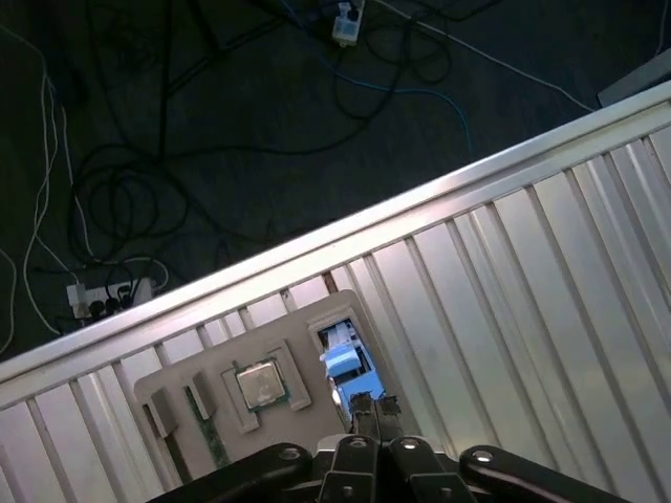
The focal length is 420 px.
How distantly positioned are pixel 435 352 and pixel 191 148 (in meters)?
1.046

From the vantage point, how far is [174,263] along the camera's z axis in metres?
1.183

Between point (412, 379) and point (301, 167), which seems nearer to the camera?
point (412, 379)

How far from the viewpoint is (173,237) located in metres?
1.186

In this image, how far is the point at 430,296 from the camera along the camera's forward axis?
368 mm

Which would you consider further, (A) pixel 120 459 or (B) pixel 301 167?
(B) pixel 301 167

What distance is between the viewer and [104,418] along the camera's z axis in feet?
1.163

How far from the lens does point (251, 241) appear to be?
1189 mm

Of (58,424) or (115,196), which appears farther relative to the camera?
(115,196)

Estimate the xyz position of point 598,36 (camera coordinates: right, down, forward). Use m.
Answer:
(0.799, -0.670, 1.245)

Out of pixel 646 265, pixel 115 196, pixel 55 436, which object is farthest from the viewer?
pixel 115 196

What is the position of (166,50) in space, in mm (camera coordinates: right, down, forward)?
(-441, -536, 1070)

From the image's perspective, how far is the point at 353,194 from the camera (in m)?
1.203

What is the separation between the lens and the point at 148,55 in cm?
119.4

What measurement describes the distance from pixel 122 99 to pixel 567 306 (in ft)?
4.163

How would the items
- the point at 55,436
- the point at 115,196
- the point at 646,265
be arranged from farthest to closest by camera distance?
the point at 115,196 > the point at 646,265 > the point at 55,436

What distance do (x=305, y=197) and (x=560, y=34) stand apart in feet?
3.017

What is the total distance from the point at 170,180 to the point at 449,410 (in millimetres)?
1066

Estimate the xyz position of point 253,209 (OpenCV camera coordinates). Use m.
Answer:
(-0.236, -0.137, 1.192)

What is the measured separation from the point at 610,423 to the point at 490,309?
0.492 feet

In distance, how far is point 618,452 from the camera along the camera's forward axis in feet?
1.205

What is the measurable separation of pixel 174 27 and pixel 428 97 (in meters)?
0.769

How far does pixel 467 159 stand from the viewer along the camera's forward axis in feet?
4.003
